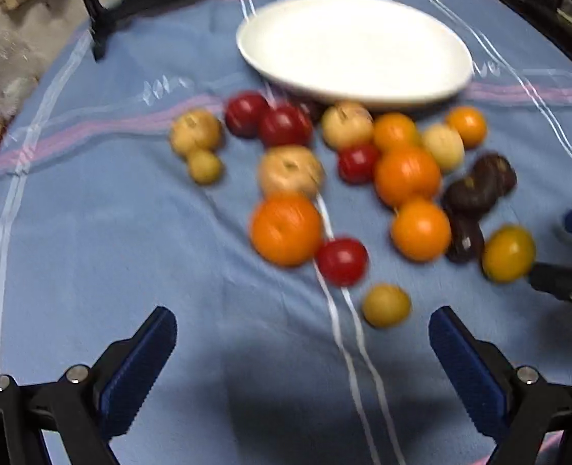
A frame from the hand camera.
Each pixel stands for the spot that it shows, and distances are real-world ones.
Judging from the image, how far is point (194, 200) from point (365, 5)? -> My estimate is 35.0 cm.
Out of point (341, 115) and point (365, 5), which is closer in? -> Point (341, 115), it seems.
Find the distance between point (556, 118) and point (185, 194). -> Looks like 41.3 cm.
Give the depth of point (194, 200) relative to the camera. -> About 22.8 cm from the camera.
